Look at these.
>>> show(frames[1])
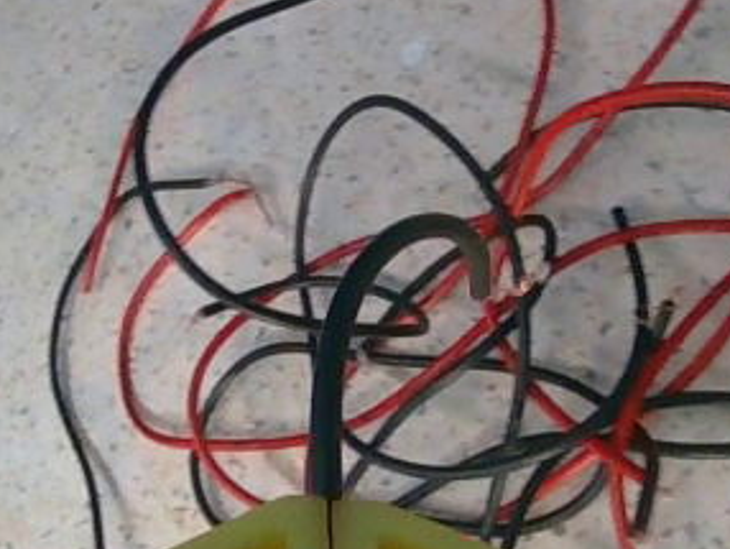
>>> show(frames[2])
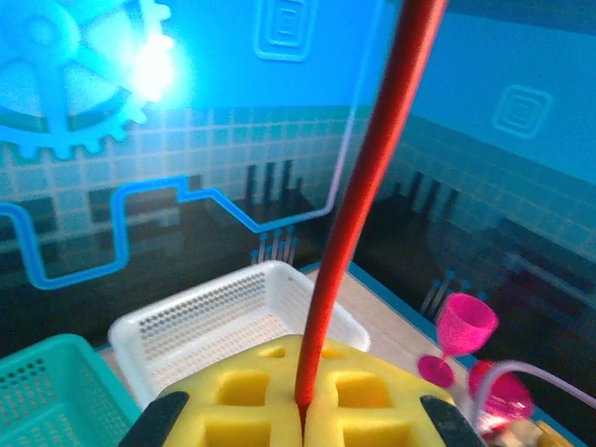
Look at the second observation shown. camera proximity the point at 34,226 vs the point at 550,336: The point at 34,226.
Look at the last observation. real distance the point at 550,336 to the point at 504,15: 55.3 centimetres.
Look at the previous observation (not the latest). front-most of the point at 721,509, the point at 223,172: The point at 721,509.
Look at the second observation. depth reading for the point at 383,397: 6.8 centimetres.
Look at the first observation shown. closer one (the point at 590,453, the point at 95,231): The point at 590,453.
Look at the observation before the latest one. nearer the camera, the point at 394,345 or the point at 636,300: The point at 636,300.
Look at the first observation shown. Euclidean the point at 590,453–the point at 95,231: 18.6 centimetres.
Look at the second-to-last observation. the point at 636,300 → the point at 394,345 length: 6.9 centimetres.
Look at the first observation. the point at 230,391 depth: 29.9 centimetres.
